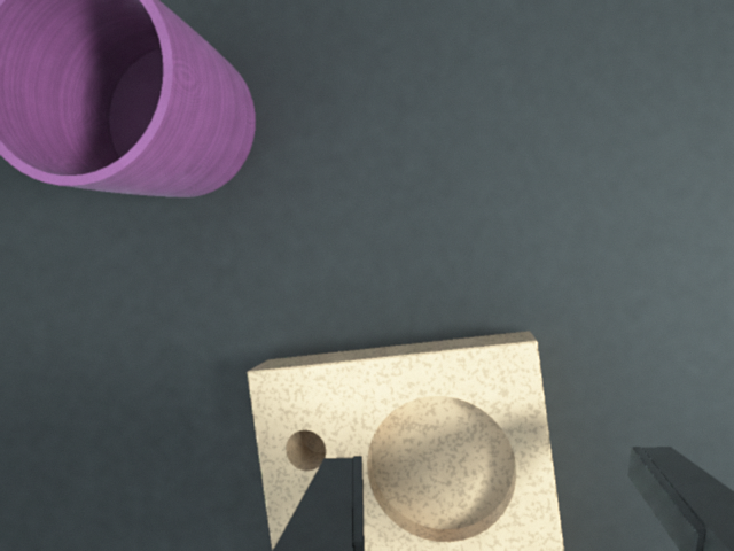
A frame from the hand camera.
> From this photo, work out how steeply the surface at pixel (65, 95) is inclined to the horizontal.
88°
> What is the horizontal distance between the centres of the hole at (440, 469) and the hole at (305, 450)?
0.039 metres
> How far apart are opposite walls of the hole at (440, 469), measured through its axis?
0.042 metres
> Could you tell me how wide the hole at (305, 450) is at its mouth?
0.012 metres
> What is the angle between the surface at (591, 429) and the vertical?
90°
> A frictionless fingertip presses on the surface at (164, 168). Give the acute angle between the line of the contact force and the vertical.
89°
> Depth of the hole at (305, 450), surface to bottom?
0.016 metres
